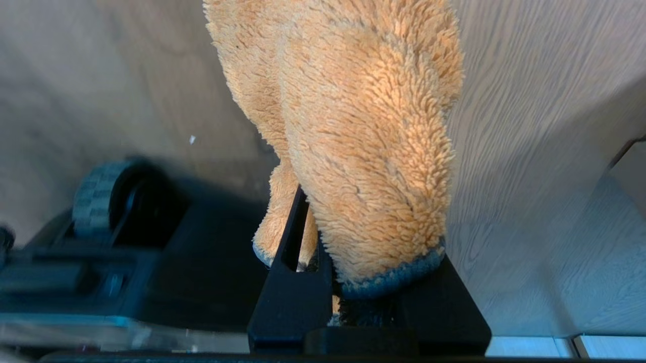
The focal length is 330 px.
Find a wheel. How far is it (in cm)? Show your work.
Pixel: (113, 178)
Opposite edges: (75, 235), (134, 159)
Apparent span = sqrt((134 - 75)^2 + (235 - 159)^2) = 96 px
Real span ≈ 12.1 cm
Depth = focal length * real span / apparent span = 330 * 12.1 / 96 = 41.6 cm
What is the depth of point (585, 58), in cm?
34.2
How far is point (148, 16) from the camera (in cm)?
33.4
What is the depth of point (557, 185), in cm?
48.7
